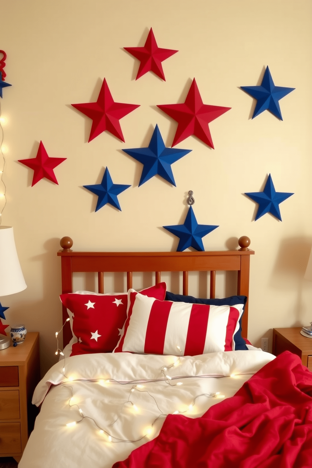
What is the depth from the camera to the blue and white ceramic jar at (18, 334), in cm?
202.0
